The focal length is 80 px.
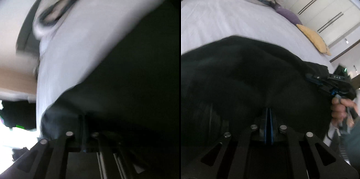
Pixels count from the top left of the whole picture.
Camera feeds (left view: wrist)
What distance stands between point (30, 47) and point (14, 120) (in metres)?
1.478

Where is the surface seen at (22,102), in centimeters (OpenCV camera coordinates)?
(-99.9, 17.8, 97.4)

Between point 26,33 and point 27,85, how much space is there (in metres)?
1.174

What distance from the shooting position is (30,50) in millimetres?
1373

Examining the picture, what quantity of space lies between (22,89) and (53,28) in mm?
1378

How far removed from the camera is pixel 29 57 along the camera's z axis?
1.552 m

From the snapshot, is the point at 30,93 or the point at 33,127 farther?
the point at 30,93

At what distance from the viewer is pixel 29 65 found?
1.670 meters

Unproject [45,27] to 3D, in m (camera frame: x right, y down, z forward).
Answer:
(-0.420, -0.625, 0.595)

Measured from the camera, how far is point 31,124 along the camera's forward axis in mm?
892

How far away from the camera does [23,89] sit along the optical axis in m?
1.369

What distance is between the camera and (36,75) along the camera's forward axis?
170.2 cm

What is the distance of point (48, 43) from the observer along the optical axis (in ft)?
3.349

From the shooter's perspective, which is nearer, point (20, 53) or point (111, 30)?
point (111, 30)

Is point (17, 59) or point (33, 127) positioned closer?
point (33, 127)

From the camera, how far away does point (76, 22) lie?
33.6 centimetres

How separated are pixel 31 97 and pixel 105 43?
1733 mm
